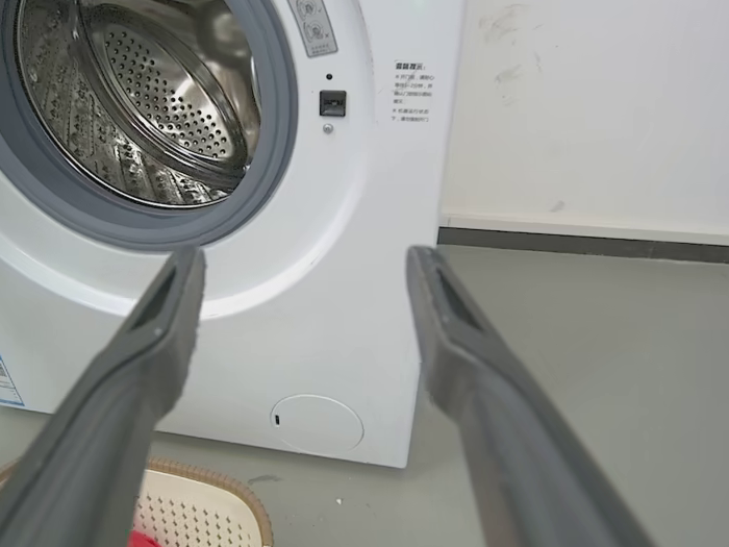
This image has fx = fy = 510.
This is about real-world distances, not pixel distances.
The distance separating point [296, 325] and point [264, 466] is roughly 257 millimetres.
The photo places point [124, 141] at a depth of 759 millimetres.
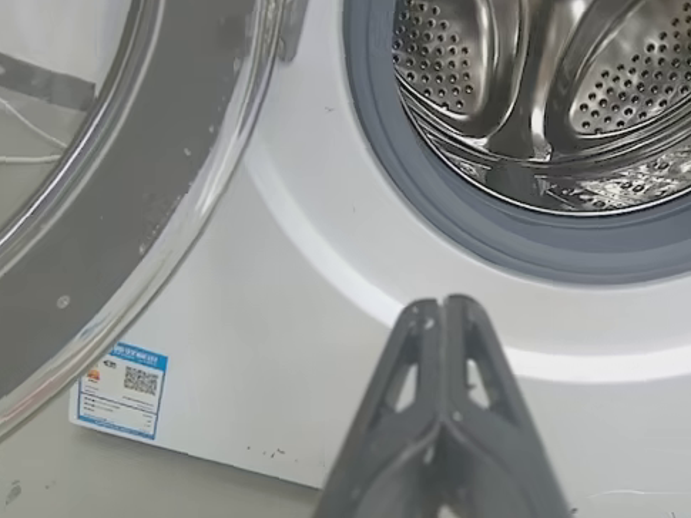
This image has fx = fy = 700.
The distance separating point [157, 363] and point [448, 10] is roughly 471 millimetres.
The photo places point [184, 347] at a depth of 577 millimetres.
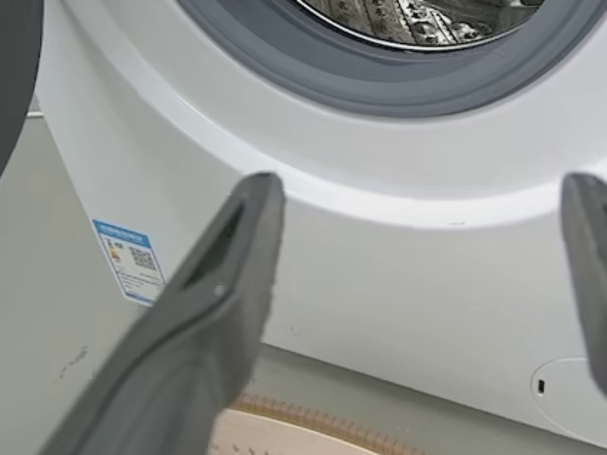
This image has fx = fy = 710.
The distance separating point [501, 61] and point [266, 155] is roughly 216 millimetres.
The photo places point [566, 69] at a depth of 394 millimetres.
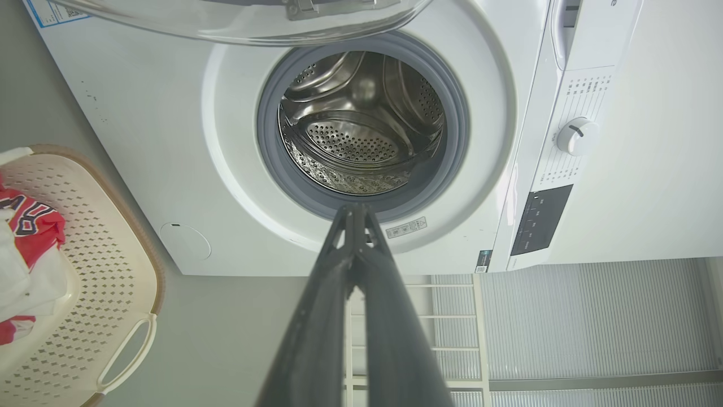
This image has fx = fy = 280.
The distance separating point [135, 191] and point [143, 182] is roughly 39 millimetres.
The photo places point [143, 182] at a depth of 517 millimetres.
